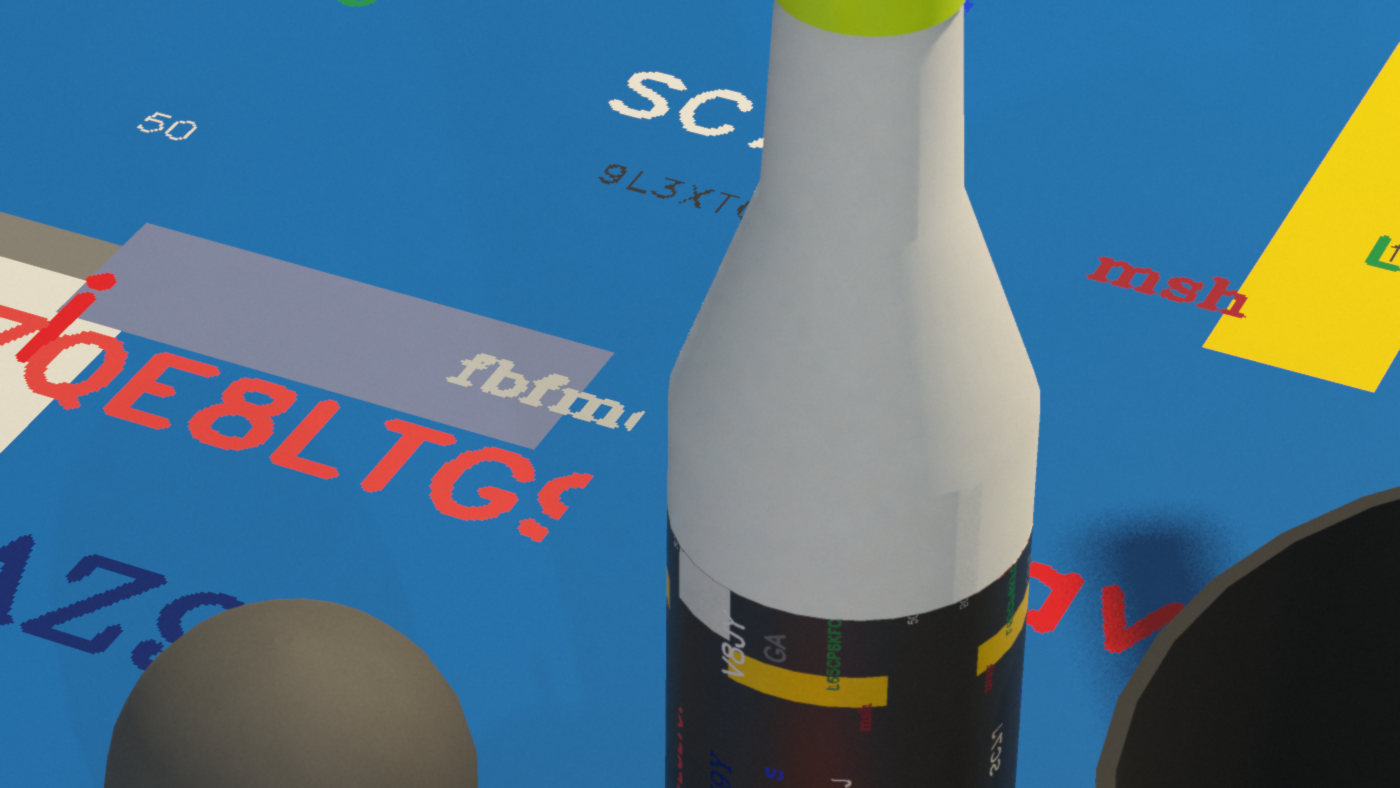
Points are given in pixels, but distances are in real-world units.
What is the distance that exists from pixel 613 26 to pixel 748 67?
3.7cm

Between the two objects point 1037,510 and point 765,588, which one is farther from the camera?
point 1037,510

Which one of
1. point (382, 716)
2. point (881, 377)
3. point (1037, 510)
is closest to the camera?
point (881, 377)

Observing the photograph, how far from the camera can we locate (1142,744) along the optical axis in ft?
2.319

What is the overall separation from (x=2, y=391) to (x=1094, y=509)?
0.233 meters

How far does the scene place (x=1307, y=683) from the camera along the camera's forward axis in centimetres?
75.1

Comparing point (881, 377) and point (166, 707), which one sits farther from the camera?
point (166, 707)

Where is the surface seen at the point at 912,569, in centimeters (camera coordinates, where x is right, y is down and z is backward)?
(3.4, 2.8, -70.9)

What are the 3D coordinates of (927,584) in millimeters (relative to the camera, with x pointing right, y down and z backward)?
(36, 30, -712)

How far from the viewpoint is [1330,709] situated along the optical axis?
2.490 feet

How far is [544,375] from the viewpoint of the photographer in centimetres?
96.3

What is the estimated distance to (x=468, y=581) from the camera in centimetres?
90.6

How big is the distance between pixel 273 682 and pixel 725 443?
114 millimetres

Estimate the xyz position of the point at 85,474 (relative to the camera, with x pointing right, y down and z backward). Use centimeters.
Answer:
(-12.8, 1.7, -93.3)

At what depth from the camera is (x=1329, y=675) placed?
0.754 metres

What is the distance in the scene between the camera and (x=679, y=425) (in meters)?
0.716

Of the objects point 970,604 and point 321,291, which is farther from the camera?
point 321,291

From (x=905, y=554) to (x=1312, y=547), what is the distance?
73 millimetres

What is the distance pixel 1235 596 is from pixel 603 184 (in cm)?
32.9

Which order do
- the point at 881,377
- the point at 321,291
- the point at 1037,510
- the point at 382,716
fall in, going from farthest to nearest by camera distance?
the point at 321,291
the point at 1037,510
the point at 382,716
the point at 881,377

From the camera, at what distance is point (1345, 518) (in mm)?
736

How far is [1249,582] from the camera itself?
725mm

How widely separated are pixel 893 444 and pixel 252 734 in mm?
140
